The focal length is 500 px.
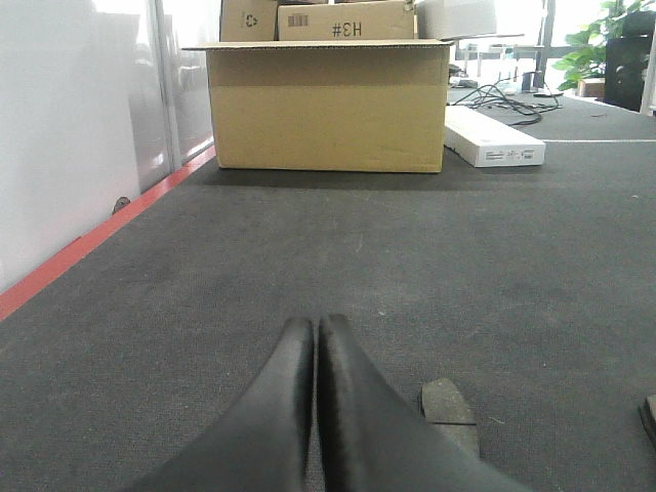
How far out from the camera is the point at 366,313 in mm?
492

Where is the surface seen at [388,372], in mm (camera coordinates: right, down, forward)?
(61, 118, 405)

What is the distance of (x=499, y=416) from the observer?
358mm

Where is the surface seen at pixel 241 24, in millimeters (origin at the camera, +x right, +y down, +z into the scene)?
(-143, -405, 1020)

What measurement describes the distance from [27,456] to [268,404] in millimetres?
334

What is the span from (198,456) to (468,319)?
444 millimetres

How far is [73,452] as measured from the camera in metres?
0.337

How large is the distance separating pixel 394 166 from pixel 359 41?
0.264m

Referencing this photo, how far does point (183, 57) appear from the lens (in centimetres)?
117.1

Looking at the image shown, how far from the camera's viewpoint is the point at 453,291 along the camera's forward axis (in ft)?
1.735

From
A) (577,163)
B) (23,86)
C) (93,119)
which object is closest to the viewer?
(23,86)

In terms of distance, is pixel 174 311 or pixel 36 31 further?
pixel 36 31

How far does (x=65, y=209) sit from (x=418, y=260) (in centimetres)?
48.2

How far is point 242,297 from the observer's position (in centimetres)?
52.7

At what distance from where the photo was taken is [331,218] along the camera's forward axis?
753 mm

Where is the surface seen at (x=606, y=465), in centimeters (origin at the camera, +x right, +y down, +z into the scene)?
(18.3, 15.0, 31.6)

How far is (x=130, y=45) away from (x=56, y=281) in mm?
509

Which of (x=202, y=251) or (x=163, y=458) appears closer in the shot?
(x=163, y=458)

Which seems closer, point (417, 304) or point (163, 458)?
point (163, 458)

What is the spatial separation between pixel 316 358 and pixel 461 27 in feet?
2.758

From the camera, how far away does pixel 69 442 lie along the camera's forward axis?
0.346 metres

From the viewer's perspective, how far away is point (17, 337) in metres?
0.468

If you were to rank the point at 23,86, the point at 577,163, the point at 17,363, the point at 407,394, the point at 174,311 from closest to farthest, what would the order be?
the point at 407,394
the point at 17,363
the point at 174,311
the point at 23,86
the point at 577,163
